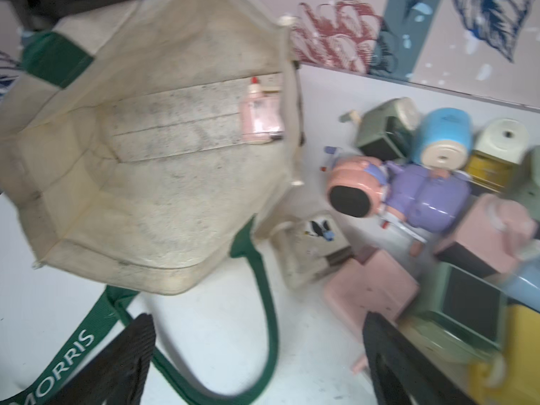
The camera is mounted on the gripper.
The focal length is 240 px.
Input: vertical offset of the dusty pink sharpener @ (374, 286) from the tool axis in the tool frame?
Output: 0.108 m down
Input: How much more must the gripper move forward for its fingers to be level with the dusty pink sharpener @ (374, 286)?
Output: Around 0.118 m
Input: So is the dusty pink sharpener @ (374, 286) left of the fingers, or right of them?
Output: Right
